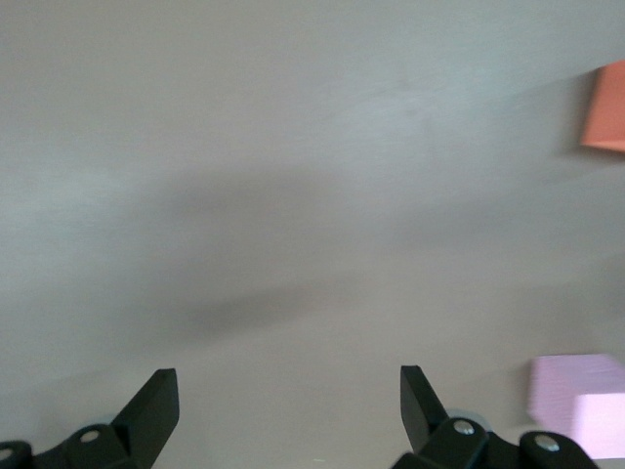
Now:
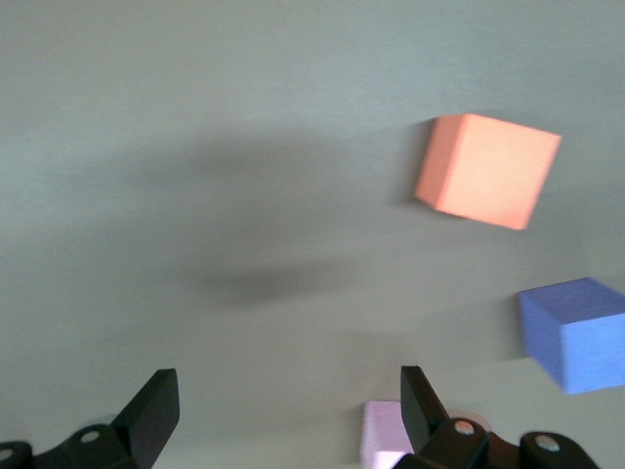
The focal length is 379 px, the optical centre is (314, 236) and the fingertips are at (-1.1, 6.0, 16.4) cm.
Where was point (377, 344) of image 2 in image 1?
[548, 297]
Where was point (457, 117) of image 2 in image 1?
out of view
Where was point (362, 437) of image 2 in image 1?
[532, 394]
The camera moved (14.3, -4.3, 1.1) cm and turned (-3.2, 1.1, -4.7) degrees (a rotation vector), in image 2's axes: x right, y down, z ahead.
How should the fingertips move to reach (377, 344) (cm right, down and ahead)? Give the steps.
Same point in image 1: (548, 297)
Lens distortion: small
With the camera's turn undone = (548, 297) rotated by (3.2, -1.1, 4.7) degrees = (531, 293)
Parallax in x = 531 - 377 = 154 px
Pixels from centre = 531 - 314 = 217 px
Depth = (focal length · move right - pixels from centre · move ahead) / parallax = (379 · 14.3 - 217 · 1.1) / 154 = (5419.7 - 238.7) / 154 = 5181 / 154 = 33.6 cm
Right of the camera = (x - centre x) · depth / focal length = (377 - 314) · 33.6 / 379 = 5.6 cm
Down from the camera = (y - centre y) · depth / focal length = (344 - 236) · 33.6 / 379 = 9.6 cm
Offset = (right, down, depth) - fingertips = (5.6, 9.6, 33.6) - (-1.1, 6.0, 16.4) = (6.7, 3.6, 17.2) cm
Between the fingers? no
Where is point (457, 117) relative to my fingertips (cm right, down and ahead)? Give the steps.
Same point in image 1: out of view, so can't triangulate
Depth ≈ 25.1 cm
Right of the camera = (x - centre x) · depth / focal length = (457 - 314) · 25.1 / 379 = 9.5 cm
Down from the camera = (y - centre y) · depth / focal length = (117 - 236) · 25.1 / 379 = -7.9 cm
Offset = (right, down, depth) - fingertips = (9.5, -7.9, 25.1) - (-1.1, 6.0, 16.4) = (10.6, -13.9, 8.7) cm
Between the fingers? no
